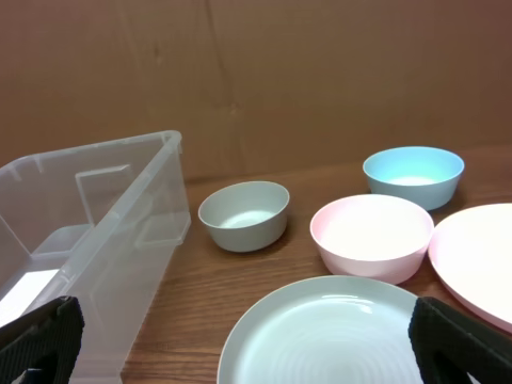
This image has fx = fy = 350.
Operator: Teleop here, how wide is the white bowl seen at <242, 212> so I can set the jaws?
Robot: 12.0 centimeters
Operator: Find the real distance, not the image one, between the pink plate seen at <506, 246> and the white bowl seen at <242, 212>.
Robot: 31.4 centimeters
Operator: The pink plate seen at <506, 246> and the white bowl seen at <242, 212>: which of them is farther from the lens?
Robot: The white bowl
